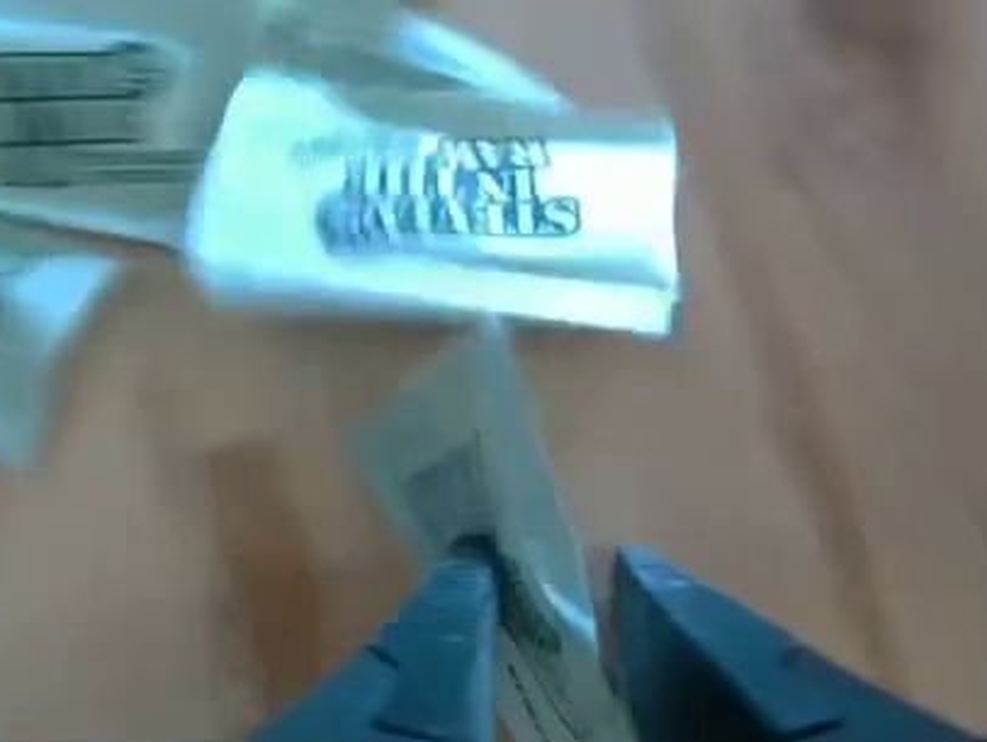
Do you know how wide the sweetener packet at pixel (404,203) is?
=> About 25 millimetres, judging by the image.
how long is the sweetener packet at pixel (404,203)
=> 51 millimetres end to end.
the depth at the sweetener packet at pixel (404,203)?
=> 85 millimetres.
